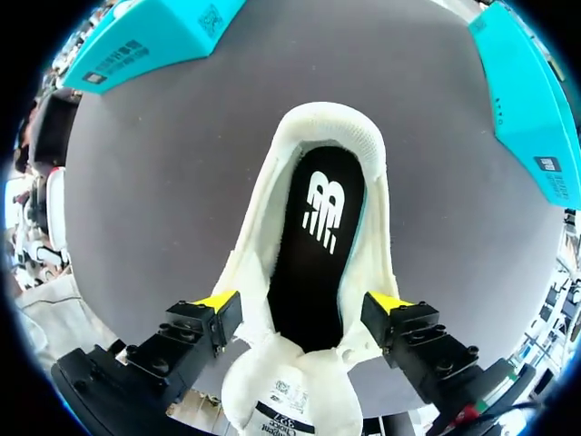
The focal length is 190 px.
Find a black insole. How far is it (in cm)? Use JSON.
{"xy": [328, 181], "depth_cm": 13.5}
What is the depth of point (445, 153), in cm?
16.3
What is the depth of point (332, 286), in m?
0.149
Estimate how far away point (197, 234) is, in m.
0.194
